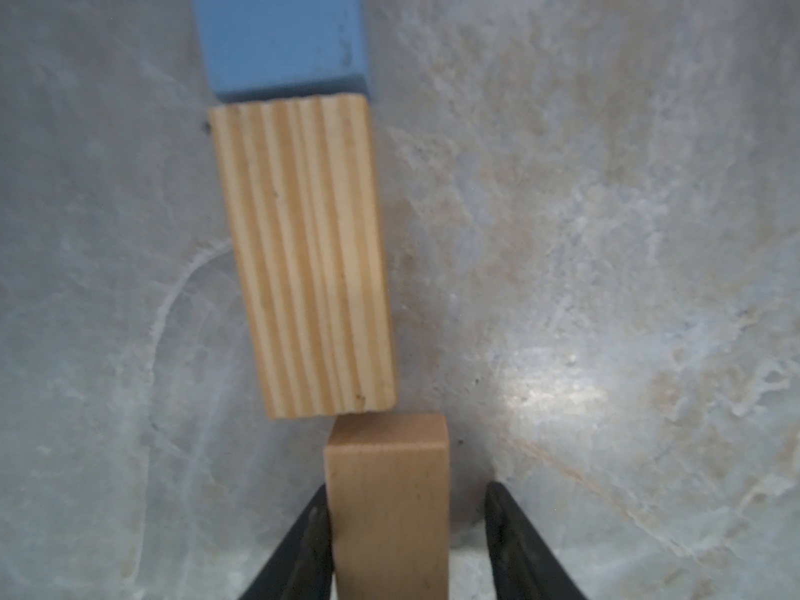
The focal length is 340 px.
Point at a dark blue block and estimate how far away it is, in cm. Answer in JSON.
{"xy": [282, 46], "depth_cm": 5.8}
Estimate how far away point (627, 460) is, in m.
0.089
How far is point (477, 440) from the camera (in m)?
0.088
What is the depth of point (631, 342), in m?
0.082
